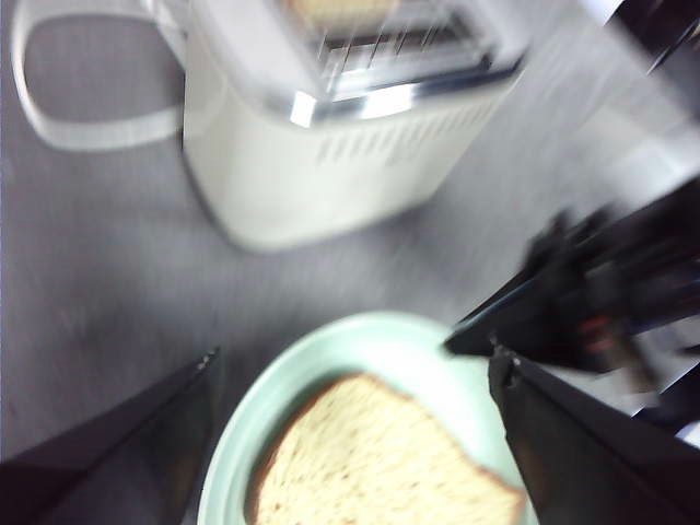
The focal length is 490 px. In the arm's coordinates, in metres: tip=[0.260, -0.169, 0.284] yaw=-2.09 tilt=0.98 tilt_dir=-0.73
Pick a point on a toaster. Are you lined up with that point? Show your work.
Toaster: at (295, 164)
Spot straight below the gripper: (243, 508)
Error right in the picture ≈ -0.005 m (as if seen from straight overhead; perspective puts the point's pixel right of the landing spot)
Error up in the picture ≈ 0.195 m
Picture right, in the arm's axes = (cos(yaw), sin(yaw)) = (cos(-2.09), sin(-2.09)) = (-0.496, -0.868)
Picture up, in the arm's axes = (-sin(yaw), cos(yaw)) = (0.868, -0.496)
Move = error right · picture right + error up · picture up = -0.005 · (-0.496, -0.868) + 0.195 · (0.868, -0.496) = (0.172, -0.092) m
Target = tip + move = (0.260, -0.169) + (0.172, -0.092) = (0.432, -0.261) m
Distance to move = √(0.172² + (-0.092)²) = 0.195 m
Lined up (within 0.02 m)? 0.195 ≥ 0.02, so no
